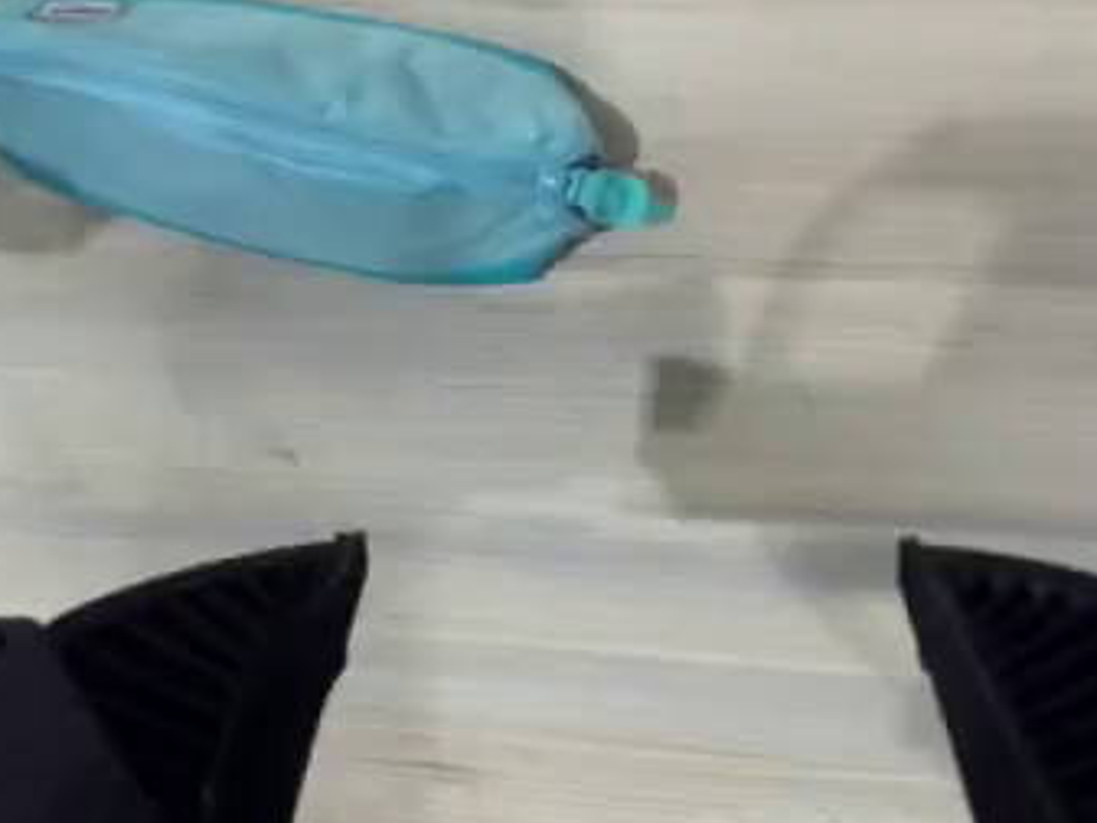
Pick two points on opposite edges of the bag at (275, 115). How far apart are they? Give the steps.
True size ≈ 8.3 cm
Opposite edges: (249, 247), (297, 7)
Size in pixels = sqrt((297 - 249)^2 + (247 - 7)^2) = 245 px
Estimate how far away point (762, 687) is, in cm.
45.4
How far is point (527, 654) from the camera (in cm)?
46.6
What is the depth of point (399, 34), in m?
0.376
